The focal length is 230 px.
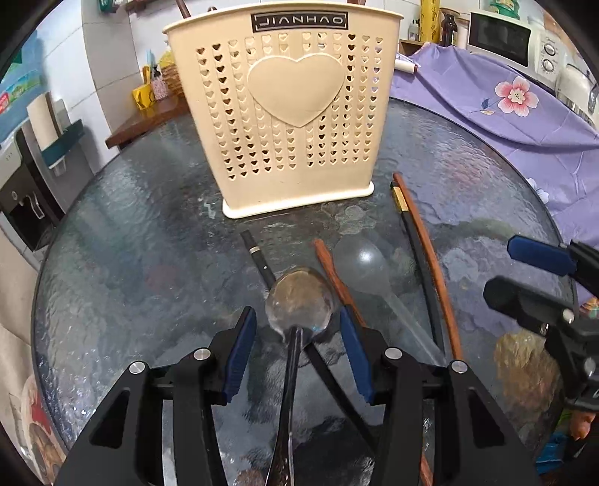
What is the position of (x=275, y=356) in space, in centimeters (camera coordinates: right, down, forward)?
(-1.3, 5.9, 11.9)

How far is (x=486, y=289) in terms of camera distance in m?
0.083

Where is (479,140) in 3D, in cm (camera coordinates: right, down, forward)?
(35.4, -21.7, 30.5)

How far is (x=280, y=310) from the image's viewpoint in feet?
0.388

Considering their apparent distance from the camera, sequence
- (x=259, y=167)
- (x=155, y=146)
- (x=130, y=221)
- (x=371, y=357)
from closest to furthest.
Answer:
(x=371, y=357)
(x=259, y=167)
(x=130, y=221)
(x=155, y=146)

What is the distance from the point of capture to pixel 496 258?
147 millimetres

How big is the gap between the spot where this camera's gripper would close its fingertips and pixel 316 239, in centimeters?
5.7

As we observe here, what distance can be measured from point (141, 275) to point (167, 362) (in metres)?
0.080

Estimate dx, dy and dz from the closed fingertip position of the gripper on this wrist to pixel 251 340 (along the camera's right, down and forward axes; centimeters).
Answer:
(-2.3, 0.9, -2.6)

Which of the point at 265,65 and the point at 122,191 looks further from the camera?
the point at 122,191

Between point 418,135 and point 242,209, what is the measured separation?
0.297 metres

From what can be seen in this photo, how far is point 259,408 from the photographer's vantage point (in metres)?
0.100

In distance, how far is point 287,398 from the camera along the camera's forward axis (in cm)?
8.8

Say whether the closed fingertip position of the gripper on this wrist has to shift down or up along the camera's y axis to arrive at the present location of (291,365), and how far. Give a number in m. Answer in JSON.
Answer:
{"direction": "down", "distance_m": 0.020}

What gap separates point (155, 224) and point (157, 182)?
8.5 cm

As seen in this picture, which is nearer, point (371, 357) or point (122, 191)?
point (371, 357)

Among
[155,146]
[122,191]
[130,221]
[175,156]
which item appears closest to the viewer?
[130,221]

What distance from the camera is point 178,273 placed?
0.512ft

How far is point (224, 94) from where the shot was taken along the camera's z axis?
0.342ft

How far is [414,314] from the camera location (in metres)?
0.128

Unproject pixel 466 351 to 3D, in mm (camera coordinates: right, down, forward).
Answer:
(107, 64, 107)

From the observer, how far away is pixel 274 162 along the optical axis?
0.504 ft

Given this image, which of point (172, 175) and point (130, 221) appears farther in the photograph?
point (172, 175)

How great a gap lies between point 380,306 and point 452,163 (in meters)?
0.240

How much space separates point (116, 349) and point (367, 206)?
23.2cm

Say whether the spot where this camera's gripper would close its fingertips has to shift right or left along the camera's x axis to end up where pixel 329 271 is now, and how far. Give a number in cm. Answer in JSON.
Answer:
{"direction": "right", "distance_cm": 2.0}
